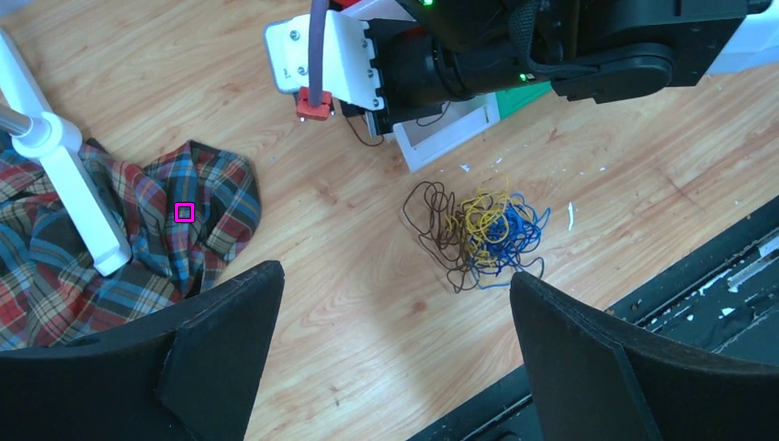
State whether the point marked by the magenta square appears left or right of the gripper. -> With respect to the fingers, the point marked by the magenta square is located on the left.
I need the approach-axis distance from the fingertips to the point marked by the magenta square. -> The approach-axis offset between the TCP and the point marked by the magenta square is 7.5 in.
